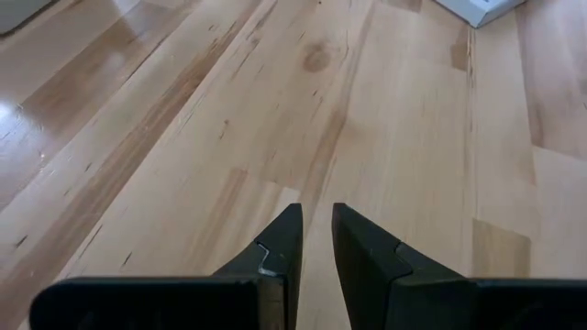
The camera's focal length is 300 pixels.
- What's the z-distance of the point at <366, 209> from the camera, in centimetres? Just the number.
= 15.9
- What's the z-distance of the point at <572, 272> from the camera, in centimetres? Just the number.
= 15.0
- What's the z-distance of the point at <393, 132> from the camera, in centimetres? Just the number.
= 18.8
- What's the z-distance of the point at <30, 215> from the camera, in centimetres? Just the number.
= 14.2
- What's the z-distance of the point at <144, 248> from the camera, in centimetres? Just the number.
= 13.9
